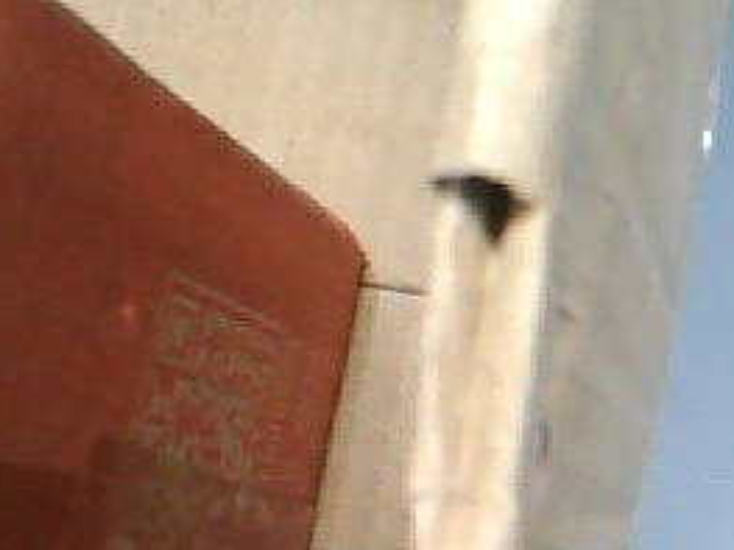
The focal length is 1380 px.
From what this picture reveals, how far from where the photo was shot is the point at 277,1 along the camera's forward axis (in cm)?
30.3

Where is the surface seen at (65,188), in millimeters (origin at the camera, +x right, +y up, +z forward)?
(-43, 12, 200)

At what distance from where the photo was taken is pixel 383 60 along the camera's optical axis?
0.297m

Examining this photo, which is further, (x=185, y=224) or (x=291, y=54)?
(x=291, y=54)

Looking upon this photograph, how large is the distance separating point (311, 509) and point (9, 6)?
14.0 centimetres

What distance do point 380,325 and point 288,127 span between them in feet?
0.155

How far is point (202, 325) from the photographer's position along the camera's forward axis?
24.6cm

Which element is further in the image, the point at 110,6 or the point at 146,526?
the point at 110,6

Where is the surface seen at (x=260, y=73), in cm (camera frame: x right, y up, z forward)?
(-2.3, 4.4, 30.2)

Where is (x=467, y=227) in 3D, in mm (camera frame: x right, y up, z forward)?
(7, 4, 102)

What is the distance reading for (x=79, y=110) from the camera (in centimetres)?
20.1

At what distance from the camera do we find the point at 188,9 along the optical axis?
0.307 m

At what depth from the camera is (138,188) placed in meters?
0.219

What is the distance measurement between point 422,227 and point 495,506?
19.3 cm

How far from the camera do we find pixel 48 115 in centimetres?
19.3

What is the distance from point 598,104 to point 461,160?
2.6cm

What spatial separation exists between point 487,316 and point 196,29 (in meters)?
0.216

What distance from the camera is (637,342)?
0.595ft

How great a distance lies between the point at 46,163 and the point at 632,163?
8.5 centimetres

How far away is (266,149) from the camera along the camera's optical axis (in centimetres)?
29.8
